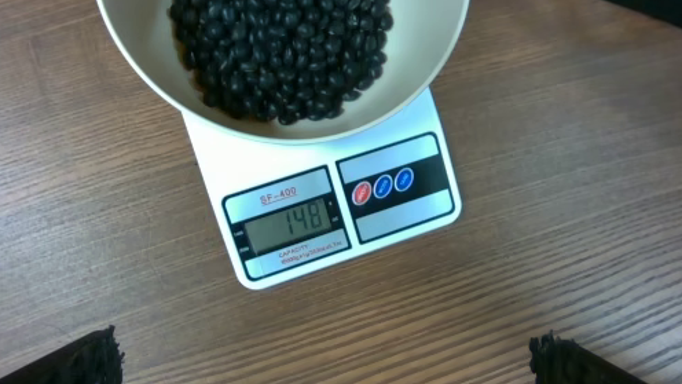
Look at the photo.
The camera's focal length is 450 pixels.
(1) How far does pixel <197, 6> lie from the point of view of this shot?
Solution: 0.241 metres
(2) Depth reading at the glossy bowl @ <439, 35>?
Solution: 0.218 metres
(3) What's the camera's distance to the scale @ <308, 262>?
Solution: 0.282 metres
(4) Can you tell me whether pixel <173, 256> or pixel <618, 168> is closer to the camera?
Solution: pixel <173, 256>
